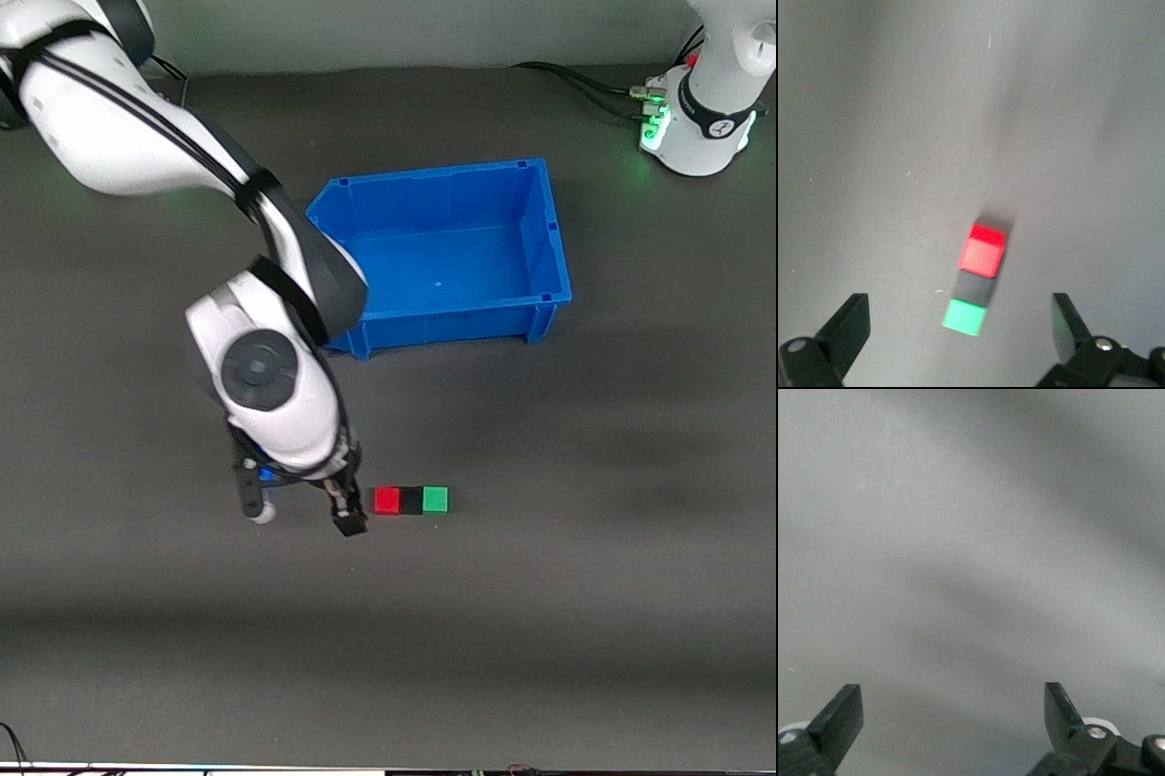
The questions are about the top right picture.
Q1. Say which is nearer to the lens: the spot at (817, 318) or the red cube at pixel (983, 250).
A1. The red cube at pixel (983, 250).

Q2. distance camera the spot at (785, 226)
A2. 34.4 centimeters.

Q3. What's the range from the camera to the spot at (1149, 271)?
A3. 32.4 centimeters.

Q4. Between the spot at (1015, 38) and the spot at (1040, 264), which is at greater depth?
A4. The spot at (1040, 264).

